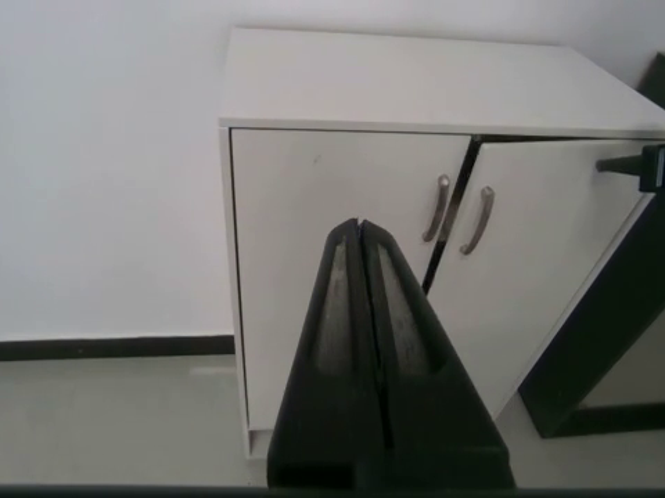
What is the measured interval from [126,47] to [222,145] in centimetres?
32.3

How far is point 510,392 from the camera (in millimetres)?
821

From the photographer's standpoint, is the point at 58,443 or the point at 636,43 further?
the point at 58,443

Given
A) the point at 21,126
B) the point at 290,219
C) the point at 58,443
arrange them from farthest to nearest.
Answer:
the point at 58,443 > the point at 21,126 > the point at 290,219

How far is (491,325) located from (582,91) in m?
0.334

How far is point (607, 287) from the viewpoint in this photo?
799 mm

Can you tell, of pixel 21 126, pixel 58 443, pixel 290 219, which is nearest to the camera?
pixel 290 219

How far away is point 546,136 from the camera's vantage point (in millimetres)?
474

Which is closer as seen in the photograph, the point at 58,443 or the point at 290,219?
the point at 290,219

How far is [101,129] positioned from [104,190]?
0.109 m

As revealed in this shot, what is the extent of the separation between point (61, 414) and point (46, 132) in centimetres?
59.0

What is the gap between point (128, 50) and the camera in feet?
1.996

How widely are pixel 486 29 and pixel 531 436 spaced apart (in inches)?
33.08

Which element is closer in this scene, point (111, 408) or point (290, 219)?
point (290, 219)

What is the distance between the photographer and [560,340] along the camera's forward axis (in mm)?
919

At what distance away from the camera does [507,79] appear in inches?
21.43

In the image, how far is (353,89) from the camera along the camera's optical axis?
474mm

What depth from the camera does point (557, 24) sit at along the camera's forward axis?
0.661m

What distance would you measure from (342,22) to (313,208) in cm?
30.5

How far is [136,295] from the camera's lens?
90.2 cm

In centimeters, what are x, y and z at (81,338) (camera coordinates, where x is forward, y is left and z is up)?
(96.3, 54.3, -19.3)

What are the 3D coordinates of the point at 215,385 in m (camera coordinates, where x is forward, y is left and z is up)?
(0.992, 0.259, -0.300)

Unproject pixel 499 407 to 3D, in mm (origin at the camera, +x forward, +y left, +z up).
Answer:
(859, -314, -299)
